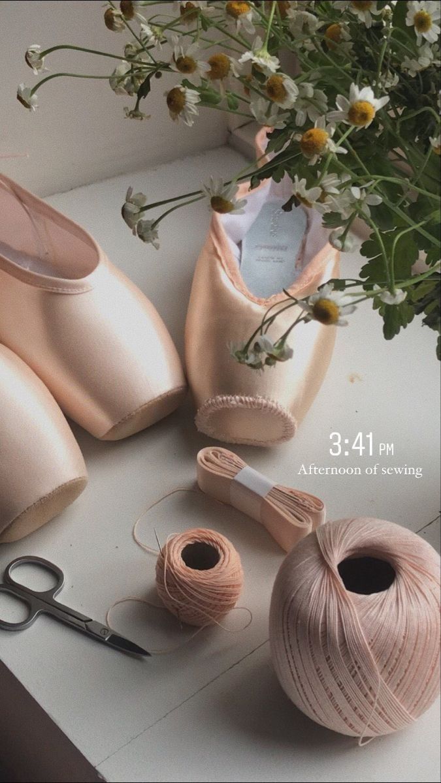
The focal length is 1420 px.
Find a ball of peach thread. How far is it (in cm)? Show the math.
Location: (198, 576)
Edges: (194, 528), (204, 626)
Size in pixels = √((204 − 194)² + (626 − 528)²) = 99 px
Physical size ≈ 4.8 cm
Distance from the camera = focal length × physical size ÷ size in pixels = 1420 × 4.8 ÷ 99 = 68.8 cm
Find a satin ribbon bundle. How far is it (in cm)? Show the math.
Location: (258, 496)
Edges: (197, 459), (315, 529)
Size in pixels = √((315 − 197)² + (529 − 459)²) = 137 px
Physical size ≈ 7.1 cm
Distance from the camera = focal length × physical size ÷ size in pixels = 1420 × 7.1 ÷ 137 = 73.6 cm
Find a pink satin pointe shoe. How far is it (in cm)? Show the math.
Location: (239, 310)
Edges: (244, 442), (261, 153)
Size in pixels = √((261 − 244)² + (442 − 153)²) = 289 px
Physical size ≈ 16.0 cm
Distance from the camera = focal length × physical size ÷ size in pixels = 1420 × 16.0 ÷ 289 = 78.6 cm
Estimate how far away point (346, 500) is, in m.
0.756
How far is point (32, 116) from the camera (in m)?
0.929
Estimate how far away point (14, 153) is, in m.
0.937
